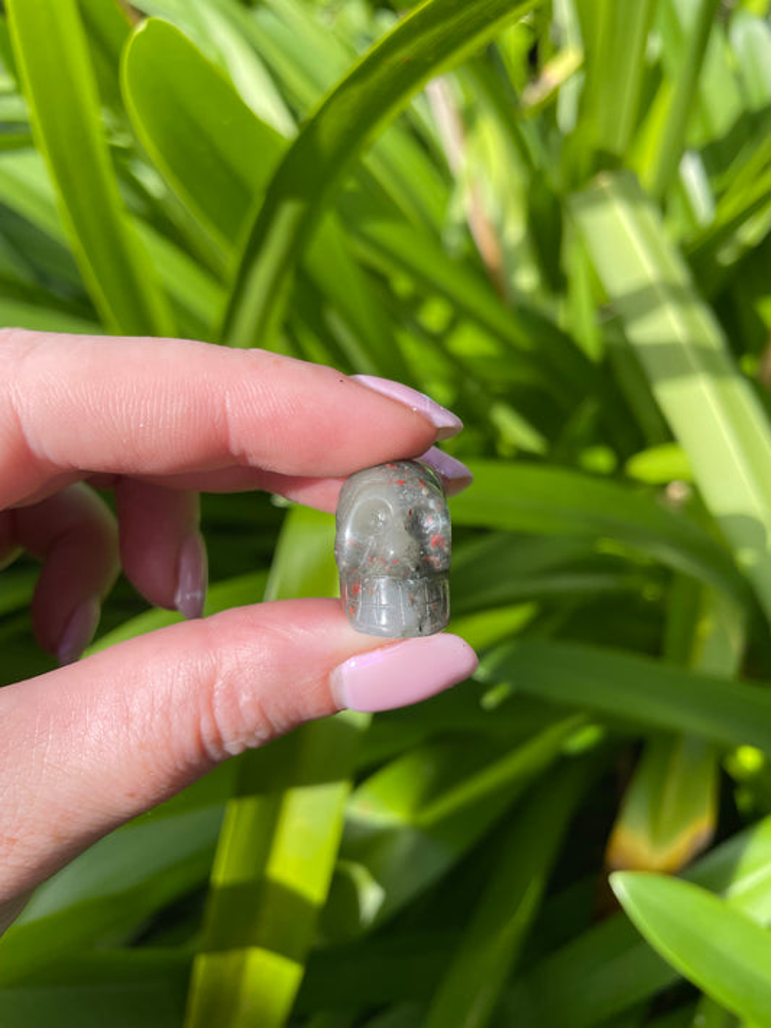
Operator: How far back from the lens is the crystal skull at (394,550), in cm? Answer in a sentence.
Robot: By my estimate, the crystal skull at (394,550) is 14.5 cm from the camera.
Operator: What does the crystal skull at (394,550) measure across, in cm? Answer in a sentence.
Robot: The true width of the crystal skull at (394,550) is 1.4 cm.
Operator: How long is the crystal skull at (394,550) physically, in cm? Answer in a sentence.
Robot: Physically, the crystal skull at (394,550) is about 2.2 cm in length.
